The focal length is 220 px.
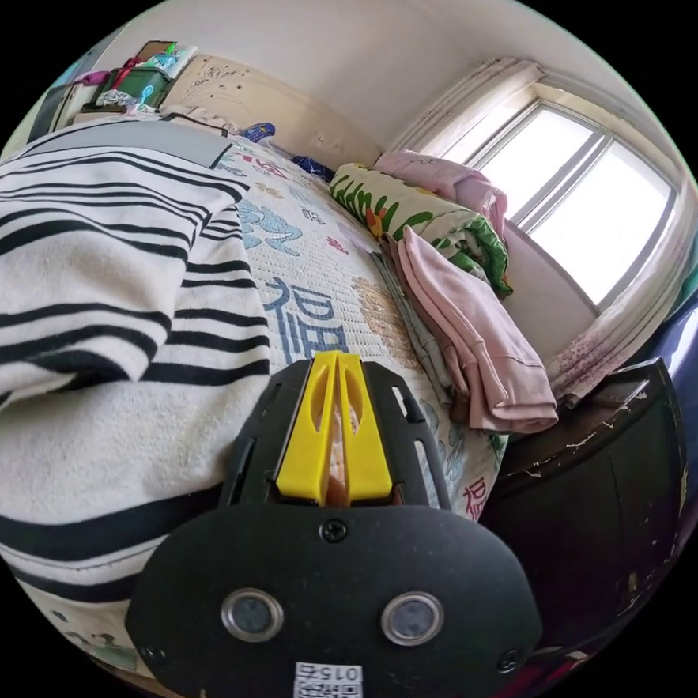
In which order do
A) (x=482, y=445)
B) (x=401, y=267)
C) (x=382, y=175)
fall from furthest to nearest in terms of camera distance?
1. (x=382, y=175)
2. (x=401, y=267)
3. (x=482, y=445)

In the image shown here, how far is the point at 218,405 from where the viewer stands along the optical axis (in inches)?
4.06

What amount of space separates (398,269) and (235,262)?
0.387 meters

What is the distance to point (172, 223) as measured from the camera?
0.418 ft

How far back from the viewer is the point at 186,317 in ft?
0.377

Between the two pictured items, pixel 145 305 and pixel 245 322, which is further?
pixel 245 322

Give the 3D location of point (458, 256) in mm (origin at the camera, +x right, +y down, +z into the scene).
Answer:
(468, -395, 853)

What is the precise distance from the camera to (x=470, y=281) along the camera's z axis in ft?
1.869

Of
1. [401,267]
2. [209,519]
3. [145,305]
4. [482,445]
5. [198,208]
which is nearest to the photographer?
[209,519]

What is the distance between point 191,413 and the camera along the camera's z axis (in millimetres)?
90

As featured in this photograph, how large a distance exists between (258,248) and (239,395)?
0.747ft

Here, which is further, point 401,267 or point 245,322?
point 401,267

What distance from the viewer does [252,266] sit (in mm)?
228

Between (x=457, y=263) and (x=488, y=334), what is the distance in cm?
58.2

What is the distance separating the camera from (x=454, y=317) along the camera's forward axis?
1.137 ft

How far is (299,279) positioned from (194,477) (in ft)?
0.806

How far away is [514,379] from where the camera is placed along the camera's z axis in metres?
0.359

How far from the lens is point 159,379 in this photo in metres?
0.083

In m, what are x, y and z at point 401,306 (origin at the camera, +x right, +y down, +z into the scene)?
(0.106, -0.086, 0.441)

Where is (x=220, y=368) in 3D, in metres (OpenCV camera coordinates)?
(-0.074, 0.011, 0.116)

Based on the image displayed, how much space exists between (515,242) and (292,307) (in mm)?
1526

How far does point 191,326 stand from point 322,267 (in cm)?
25.7

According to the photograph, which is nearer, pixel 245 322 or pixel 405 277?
pixel 245 322
